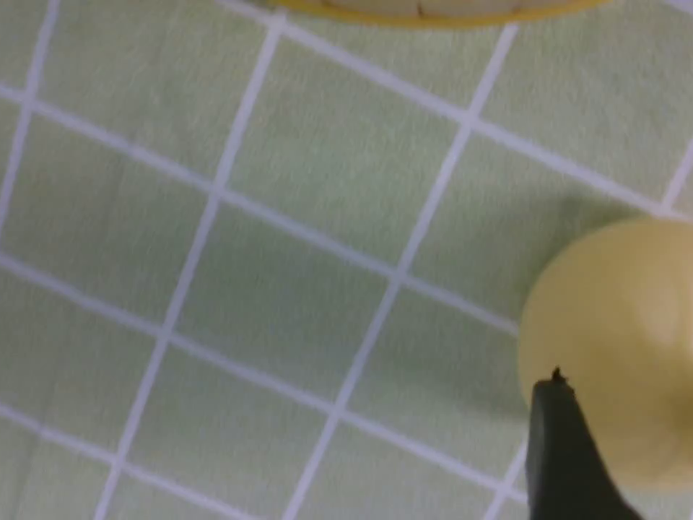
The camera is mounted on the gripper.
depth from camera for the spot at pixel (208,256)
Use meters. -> 0.161 meters
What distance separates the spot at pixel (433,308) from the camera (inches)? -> 6.1 inches
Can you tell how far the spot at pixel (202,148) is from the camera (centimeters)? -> 15.6 centimeters
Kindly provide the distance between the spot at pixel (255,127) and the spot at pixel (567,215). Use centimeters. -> 7.4 centimeters
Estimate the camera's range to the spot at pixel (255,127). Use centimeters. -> 15.3 centimeters
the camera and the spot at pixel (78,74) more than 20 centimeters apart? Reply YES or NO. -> NO
